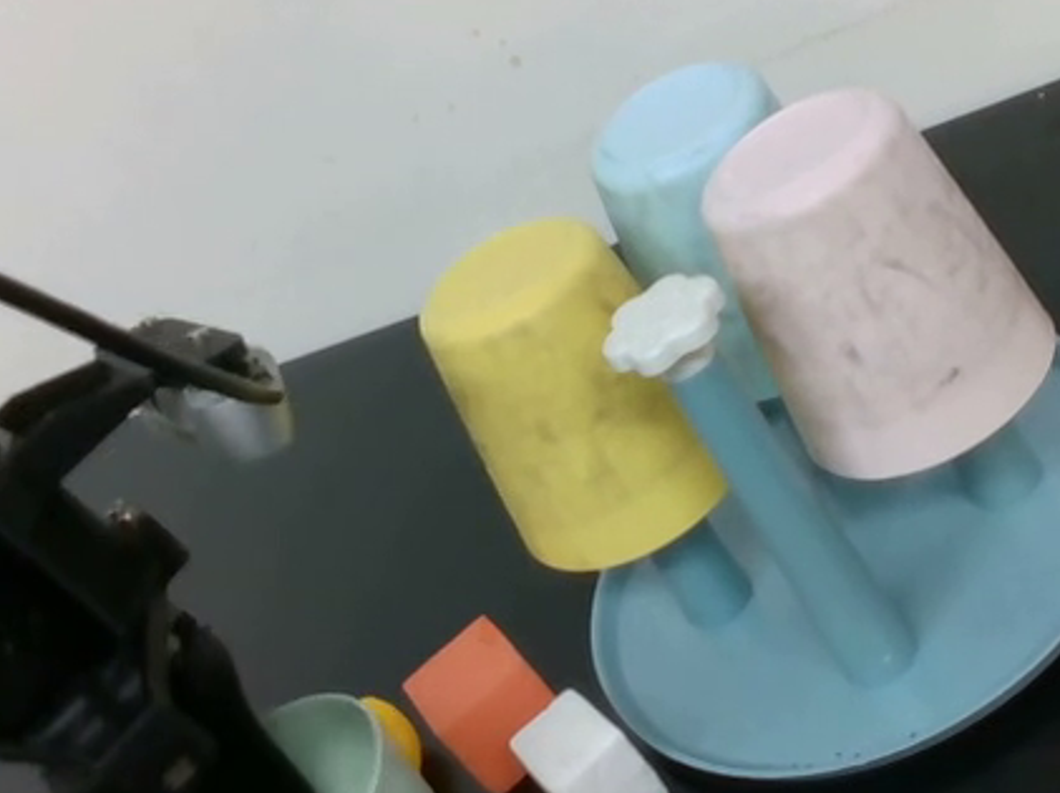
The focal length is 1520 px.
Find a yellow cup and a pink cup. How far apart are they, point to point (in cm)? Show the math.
Yellow cup: at (603, 472), depth ~ 38.3 cm
Pink cup: at (910, 341), depth ~ 35.6 cm
Offset across the image ~ 7.9 cm
Depth offset = 38.3 - 35.6 = 2.7 cm
Straight-line distance = sqrt(offset across the image**2 + depth offset**2) = sqrt(7.9**2 + 2.7**2) = 8.3 cm
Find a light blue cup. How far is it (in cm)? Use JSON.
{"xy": [668, 137], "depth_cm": 40.0}
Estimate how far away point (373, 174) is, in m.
0.639
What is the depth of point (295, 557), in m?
0.593
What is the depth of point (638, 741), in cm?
43.1
